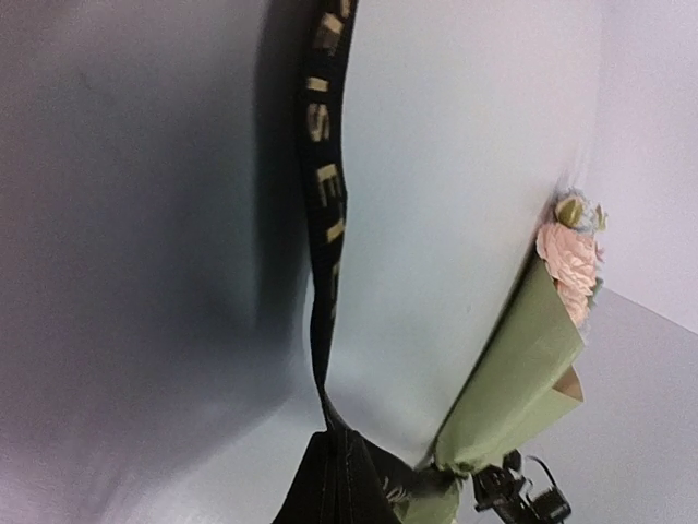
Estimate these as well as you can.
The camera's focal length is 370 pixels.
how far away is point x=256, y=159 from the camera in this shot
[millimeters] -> 66 mm.
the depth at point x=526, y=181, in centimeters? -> 20.9 cm.
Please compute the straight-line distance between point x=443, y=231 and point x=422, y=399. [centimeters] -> 12.7 cm.
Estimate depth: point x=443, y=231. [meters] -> 0.138 m.
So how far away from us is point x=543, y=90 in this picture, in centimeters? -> 18.1 cm.
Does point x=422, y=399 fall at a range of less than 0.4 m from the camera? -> Yes.
